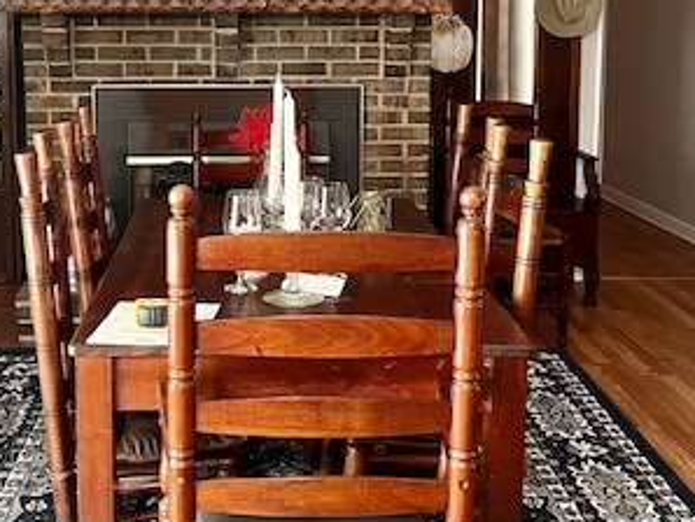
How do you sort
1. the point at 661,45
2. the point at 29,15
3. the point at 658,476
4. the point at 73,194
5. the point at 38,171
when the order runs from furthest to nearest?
the point at 661,45 > the point at 29,15 > the point at 658,476 > the point at 73,194 > the point at 38,171

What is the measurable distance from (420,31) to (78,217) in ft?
8.81

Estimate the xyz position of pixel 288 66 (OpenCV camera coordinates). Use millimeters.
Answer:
(-250, -823, 4971)

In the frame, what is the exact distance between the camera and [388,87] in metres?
5.02

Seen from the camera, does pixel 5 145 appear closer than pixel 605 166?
Yes

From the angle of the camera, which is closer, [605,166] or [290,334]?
[290,334]

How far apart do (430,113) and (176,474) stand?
12.8ft

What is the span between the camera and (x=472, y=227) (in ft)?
5.37

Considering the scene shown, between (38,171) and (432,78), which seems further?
(432,78)

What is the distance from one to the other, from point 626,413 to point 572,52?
2330 millimetres

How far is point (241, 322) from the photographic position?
1.64 metres

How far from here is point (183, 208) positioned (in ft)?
5.14

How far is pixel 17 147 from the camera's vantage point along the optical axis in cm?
526

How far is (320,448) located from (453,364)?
1525 mm

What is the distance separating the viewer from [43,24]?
4756mm

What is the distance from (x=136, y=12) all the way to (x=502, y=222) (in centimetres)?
189

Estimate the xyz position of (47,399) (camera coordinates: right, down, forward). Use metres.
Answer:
(-0.55, 0.26, 2.19)

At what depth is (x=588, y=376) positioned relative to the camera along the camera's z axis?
14.4 ft

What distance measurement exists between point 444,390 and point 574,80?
4.26 meters

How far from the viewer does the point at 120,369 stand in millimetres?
2118

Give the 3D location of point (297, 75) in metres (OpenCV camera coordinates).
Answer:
(-0.21, -0.79, 4.99)

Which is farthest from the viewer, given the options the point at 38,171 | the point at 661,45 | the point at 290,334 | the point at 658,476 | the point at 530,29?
the point at 661,45

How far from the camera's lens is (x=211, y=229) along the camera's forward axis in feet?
10.3
